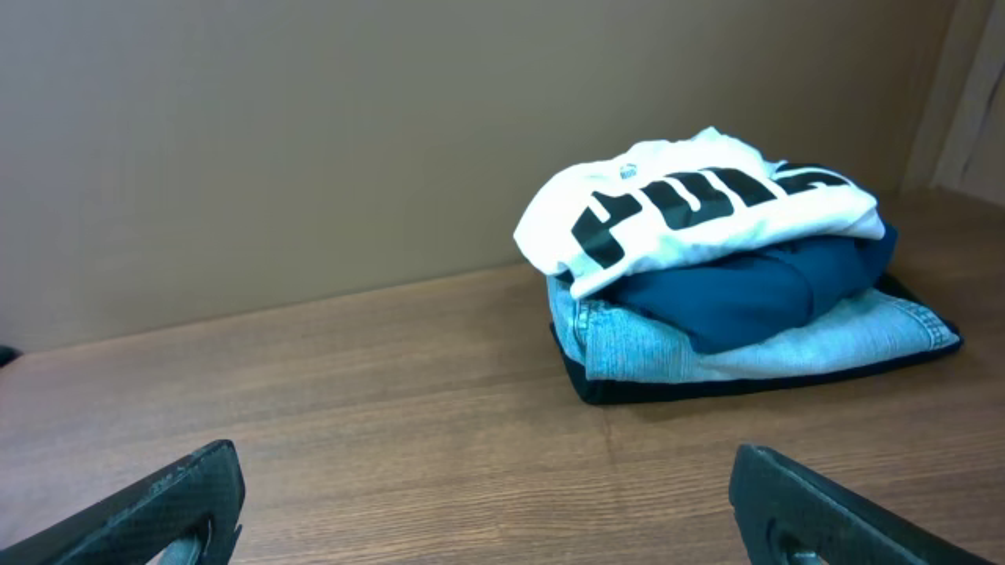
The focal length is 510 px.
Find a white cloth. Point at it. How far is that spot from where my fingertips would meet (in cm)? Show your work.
Where the fingertips would meet: pixel (496, 467), depth ≈ 9.5 cm
White cloth: pixel (619, 220), depth ≈ 34.9 cm
Ahead = object depth − fingertip depth = 34.9 − 9.5 = 25.4 cm
Right of the fingertips ≈ 8.3 cm
Down from the fingertips ≈ -7.6 cm
Straight-line distance = √(ahead² + right² + down²) = √(25.4² + 8.3² + (-7.6)²) = 27.8 cm
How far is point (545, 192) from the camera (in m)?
0.437
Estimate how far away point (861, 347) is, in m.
0.325
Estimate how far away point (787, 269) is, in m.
0.325
